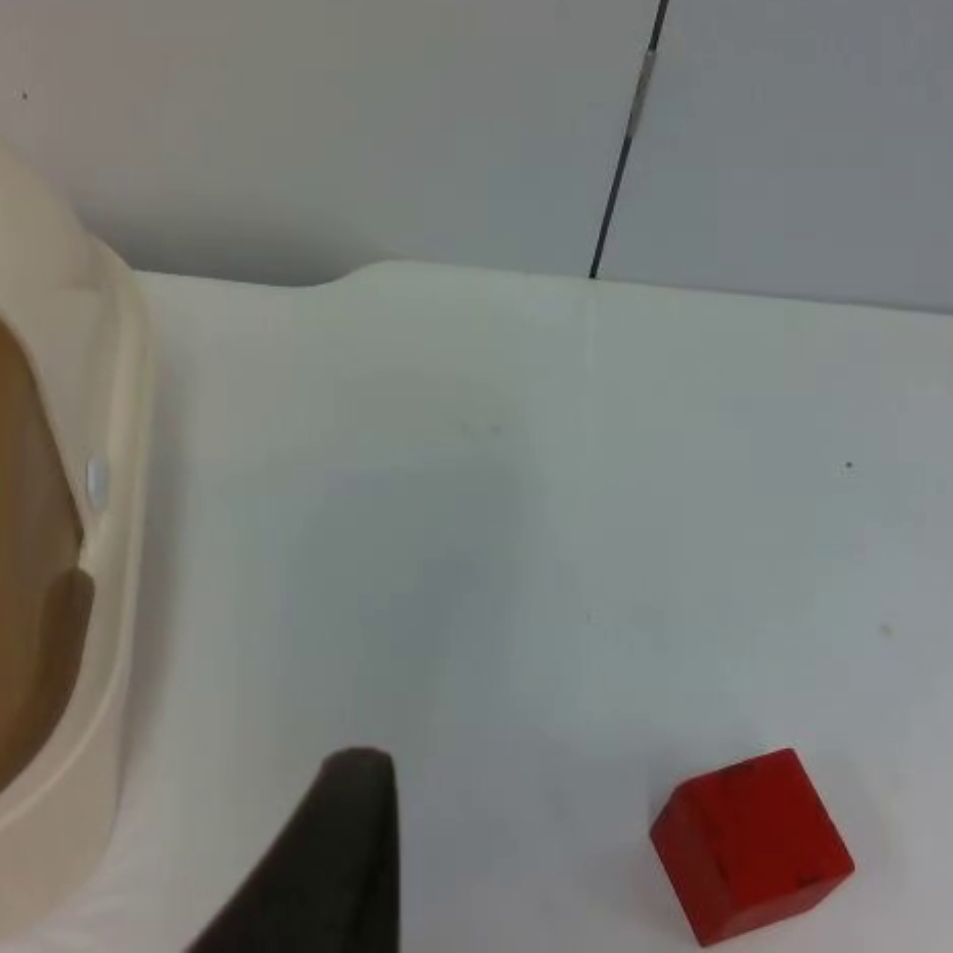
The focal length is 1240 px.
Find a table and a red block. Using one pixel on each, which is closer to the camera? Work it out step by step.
Table: pixel (620, 502), depth ≈ 60.7 cm
Red block: pixel (749, 841), depth ≈ 45.4 cm
Compare the depths: 45.4 < 60.7
Closer to the camera: red block
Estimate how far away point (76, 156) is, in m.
0.64
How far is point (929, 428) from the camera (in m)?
0.65
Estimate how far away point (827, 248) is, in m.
0.67
